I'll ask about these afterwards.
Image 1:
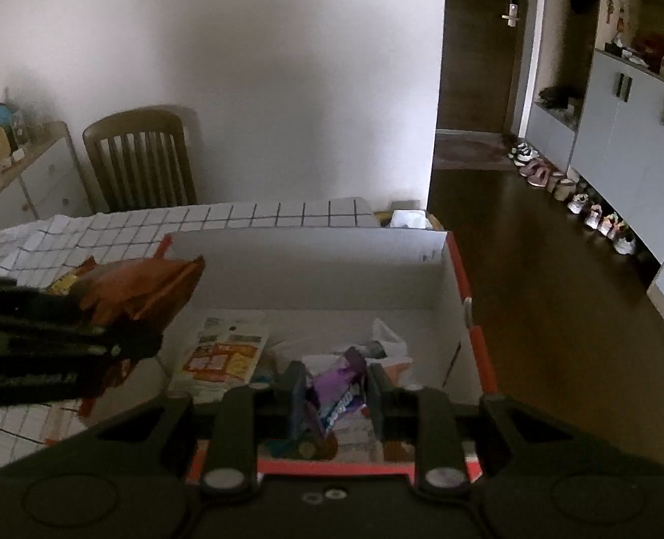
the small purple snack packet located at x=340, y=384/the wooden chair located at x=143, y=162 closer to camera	The small purple snack packet
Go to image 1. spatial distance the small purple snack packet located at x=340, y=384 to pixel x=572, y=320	157.4 cm
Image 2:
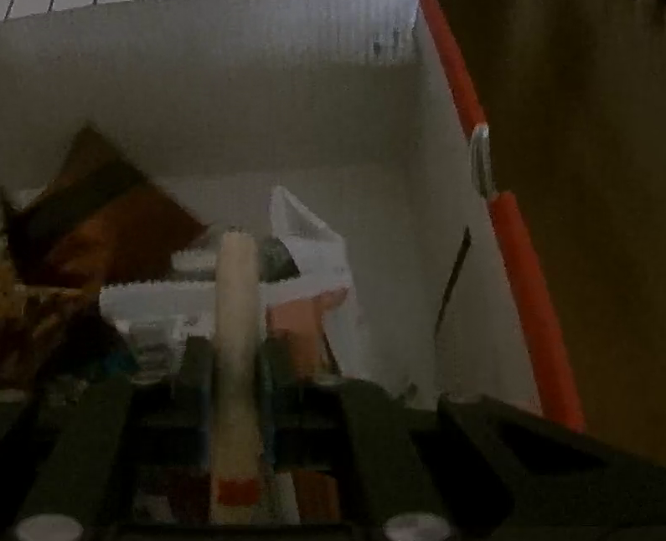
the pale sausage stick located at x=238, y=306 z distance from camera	13.7 cm
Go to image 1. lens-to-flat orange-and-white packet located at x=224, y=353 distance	34.6 cm
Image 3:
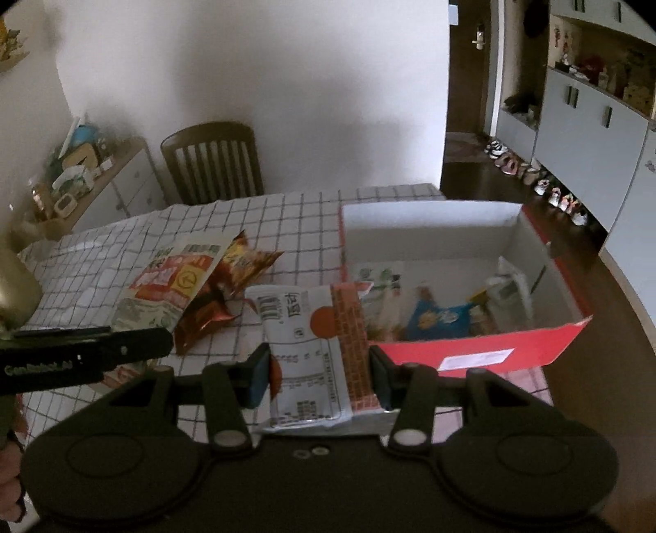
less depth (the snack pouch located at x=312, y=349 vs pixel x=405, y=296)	The snack pouch located at x=312, y=349
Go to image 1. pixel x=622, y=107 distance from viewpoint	140.0 cm
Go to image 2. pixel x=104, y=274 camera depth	22.5 cm
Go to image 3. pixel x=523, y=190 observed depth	191.5 cm
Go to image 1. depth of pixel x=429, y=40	95.3 cm
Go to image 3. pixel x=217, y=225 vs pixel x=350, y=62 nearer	Pixel x=217, y=225
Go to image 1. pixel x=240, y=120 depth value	111.9 cm
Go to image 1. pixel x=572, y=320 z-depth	132.9 cm
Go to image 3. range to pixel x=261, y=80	96.3 cm
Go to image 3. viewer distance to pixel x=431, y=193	59.4 cm
